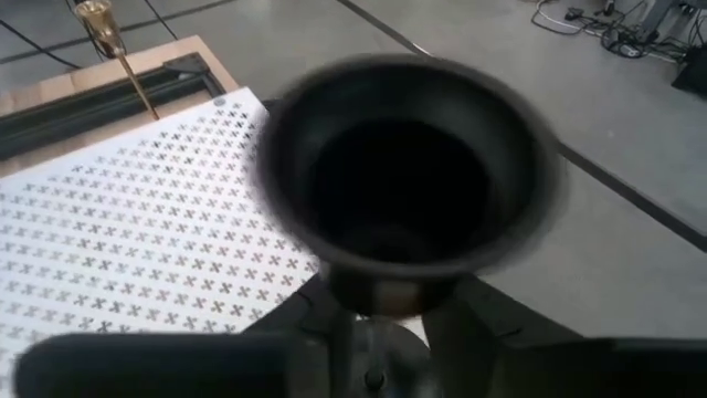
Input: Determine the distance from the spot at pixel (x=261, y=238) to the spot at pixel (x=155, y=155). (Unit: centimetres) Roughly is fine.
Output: Around 11 centimeters.
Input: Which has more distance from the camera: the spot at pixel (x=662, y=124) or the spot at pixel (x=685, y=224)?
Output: The farther one is the spot at pixel (x=662, y=124).
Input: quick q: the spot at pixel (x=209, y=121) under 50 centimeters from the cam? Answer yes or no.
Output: Yes.
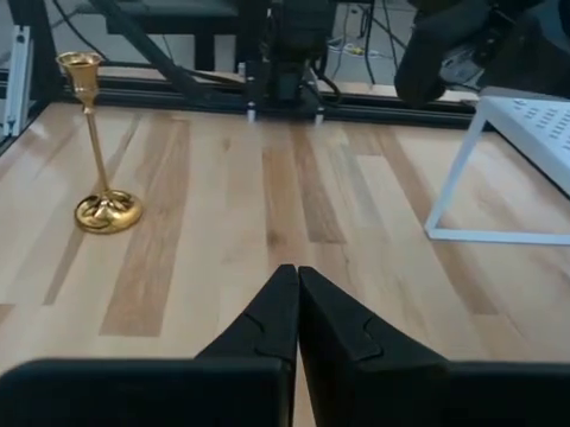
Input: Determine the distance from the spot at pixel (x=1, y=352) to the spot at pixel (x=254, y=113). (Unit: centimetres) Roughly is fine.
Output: Around 44 centimeters.
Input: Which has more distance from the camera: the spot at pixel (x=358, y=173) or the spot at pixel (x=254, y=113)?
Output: The farther one is the spot at pixel (x=254, y=113).
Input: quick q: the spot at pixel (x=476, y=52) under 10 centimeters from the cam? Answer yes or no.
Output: No.
